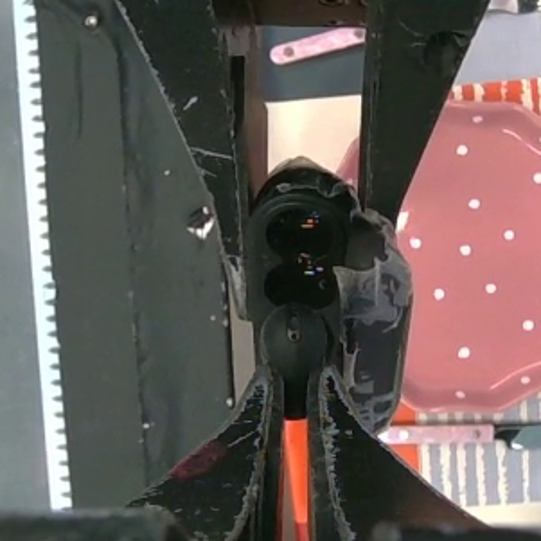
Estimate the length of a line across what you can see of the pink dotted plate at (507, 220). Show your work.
Physical span ≈ 18.7 cm
Opposite edges: (510, 105), (510, 405)
Apparent span = 405 − 105 = 300 px
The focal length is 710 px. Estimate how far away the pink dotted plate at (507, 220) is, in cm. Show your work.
Distance = focal length × physical span ÷ apparent span = 710 × 18.7 ÷ 300 = 44.3 cm
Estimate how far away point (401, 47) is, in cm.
13.0
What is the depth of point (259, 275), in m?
0.164
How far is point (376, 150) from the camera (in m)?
0.147
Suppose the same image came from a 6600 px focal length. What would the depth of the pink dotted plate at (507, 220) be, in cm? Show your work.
Distance = focal length × physical span ÷ apparent span = 6600 × 18.7 ÷ 300 = 411.4 cm
